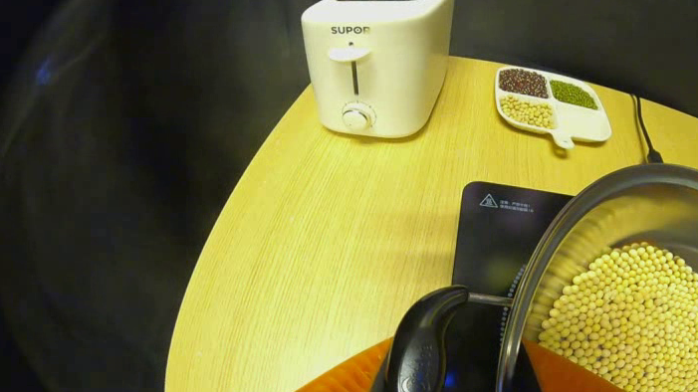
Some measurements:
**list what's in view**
A white toaster, a divided dish of small beans, a metal pot of yellow beans, a black cooktop and a table.

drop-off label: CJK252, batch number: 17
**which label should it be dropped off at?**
CJK252

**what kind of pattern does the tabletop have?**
light wood grain

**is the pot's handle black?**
Yes, the pot's handle is black.

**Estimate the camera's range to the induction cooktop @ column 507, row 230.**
The induction cooktop @ column 507, row 230 sits about 20.6 centimeters away.

